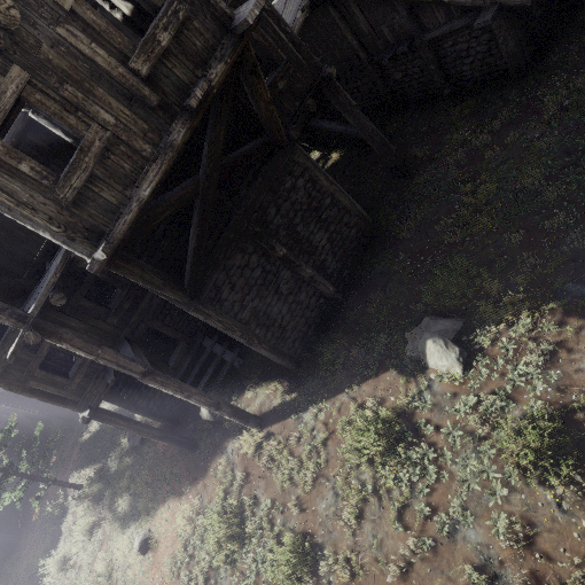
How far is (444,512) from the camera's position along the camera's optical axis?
22.0 ft

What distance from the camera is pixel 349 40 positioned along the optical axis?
14.1m

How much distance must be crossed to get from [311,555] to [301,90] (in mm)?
11589

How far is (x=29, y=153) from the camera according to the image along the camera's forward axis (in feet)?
41.4

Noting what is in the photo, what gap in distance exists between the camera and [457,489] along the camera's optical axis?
22.4 feet

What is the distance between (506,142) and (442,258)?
12.4 ft

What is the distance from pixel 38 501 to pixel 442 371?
19691 mm

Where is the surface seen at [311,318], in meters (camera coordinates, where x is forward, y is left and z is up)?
(11.63, -0.56, -0.85)

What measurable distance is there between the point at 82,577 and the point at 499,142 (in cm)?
2186

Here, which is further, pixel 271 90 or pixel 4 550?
pixel 4 550

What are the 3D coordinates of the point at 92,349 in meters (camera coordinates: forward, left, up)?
(8.42, 4.79, -1.36)

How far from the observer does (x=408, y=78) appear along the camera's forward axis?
14.3 metres

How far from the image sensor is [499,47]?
1156 cm

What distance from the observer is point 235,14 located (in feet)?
21.6

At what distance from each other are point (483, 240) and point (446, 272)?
1.13 m

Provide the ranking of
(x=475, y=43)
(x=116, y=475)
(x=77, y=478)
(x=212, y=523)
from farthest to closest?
(x=77, y=478) > (x=116, y=475) > (x=475, y=43) > (x=212, y=523)

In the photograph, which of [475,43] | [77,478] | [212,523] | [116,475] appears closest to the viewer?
[212,523]

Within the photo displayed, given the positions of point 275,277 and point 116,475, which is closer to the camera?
point 275,277

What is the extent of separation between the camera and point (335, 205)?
11.2 metres

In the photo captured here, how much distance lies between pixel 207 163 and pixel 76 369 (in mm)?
7551

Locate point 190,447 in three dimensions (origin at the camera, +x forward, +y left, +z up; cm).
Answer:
(1320, 383, -585)

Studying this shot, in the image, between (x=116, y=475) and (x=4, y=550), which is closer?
(x=116, y=475)

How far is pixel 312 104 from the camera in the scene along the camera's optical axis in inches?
404
